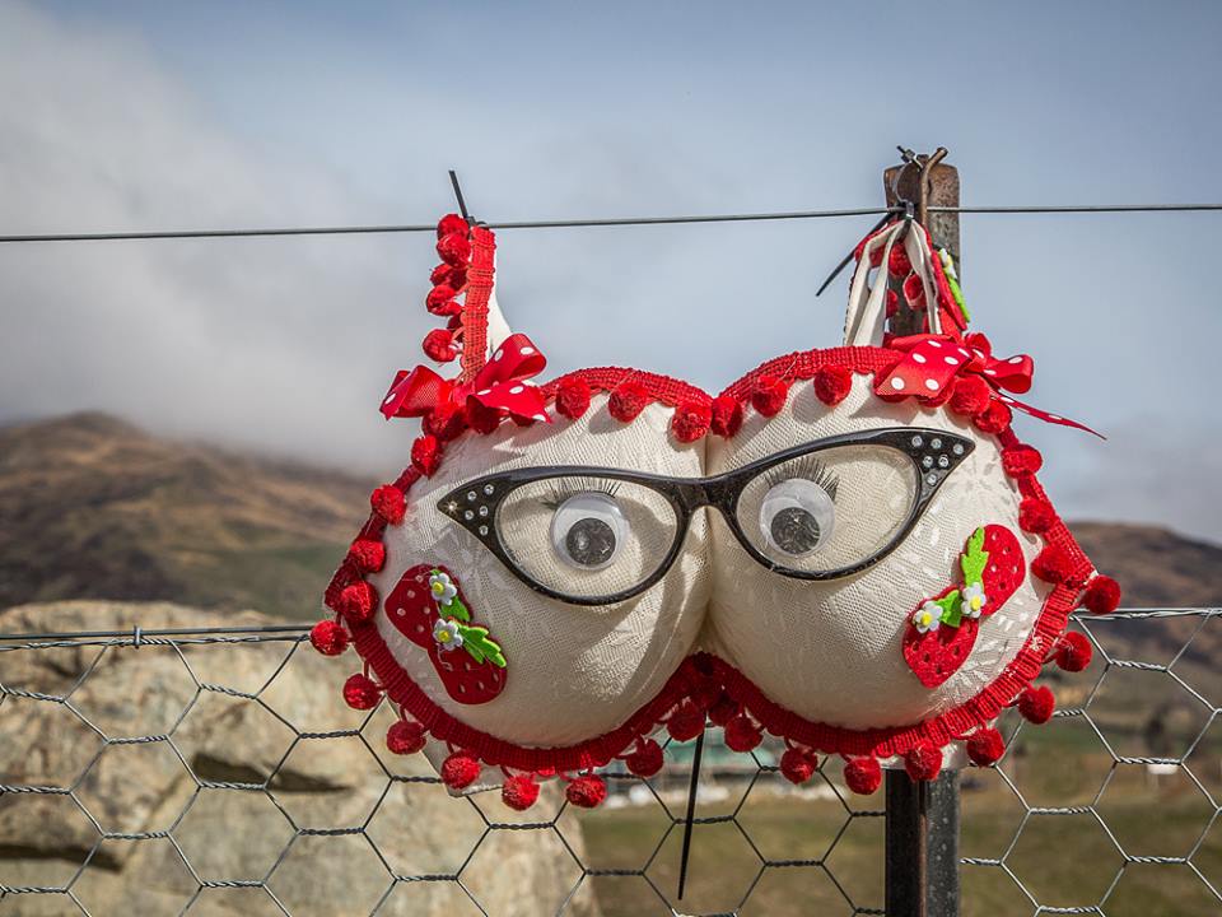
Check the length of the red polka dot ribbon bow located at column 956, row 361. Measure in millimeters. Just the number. 61
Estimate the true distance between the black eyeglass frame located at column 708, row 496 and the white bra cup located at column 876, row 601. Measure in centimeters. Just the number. 5.1
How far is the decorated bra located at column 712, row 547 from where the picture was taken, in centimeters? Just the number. 48.1
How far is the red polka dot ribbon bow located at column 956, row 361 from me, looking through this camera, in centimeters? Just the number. 48.7
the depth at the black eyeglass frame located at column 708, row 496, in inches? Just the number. 18.6
